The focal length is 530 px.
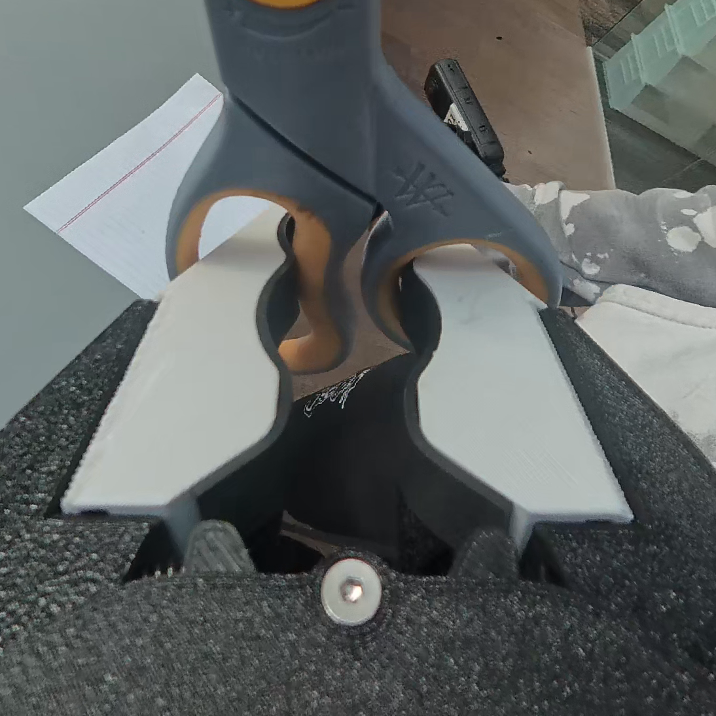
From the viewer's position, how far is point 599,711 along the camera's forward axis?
5.1cm

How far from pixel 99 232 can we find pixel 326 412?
0.205 meters

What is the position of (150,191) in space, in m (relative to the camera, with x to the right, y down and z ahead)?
(-0.159, -0.130, 0.383)

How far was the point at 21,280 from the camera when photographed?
0.331 metres

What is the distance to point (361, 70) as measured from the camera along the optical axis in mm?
72

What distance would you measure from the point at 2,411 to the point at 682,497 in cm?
34.7

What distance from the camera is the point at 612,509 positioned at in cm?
6.8

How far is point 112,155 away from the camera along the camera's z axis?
0.375m

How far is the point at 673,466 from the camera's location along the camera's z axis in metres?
0.073

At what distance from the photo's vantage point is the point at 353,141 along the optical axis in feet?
0.266

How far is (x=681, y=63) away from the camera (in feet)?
6.329

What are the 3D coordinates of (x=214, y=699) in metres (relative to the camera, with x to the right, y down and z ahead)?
(-0.012, 0.028, 0.051)

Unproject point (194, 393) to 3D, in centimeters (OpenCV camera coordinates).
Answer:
(-2.4, 0.4, 8.0)

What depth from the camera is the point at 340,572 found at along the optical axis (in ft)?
0.196
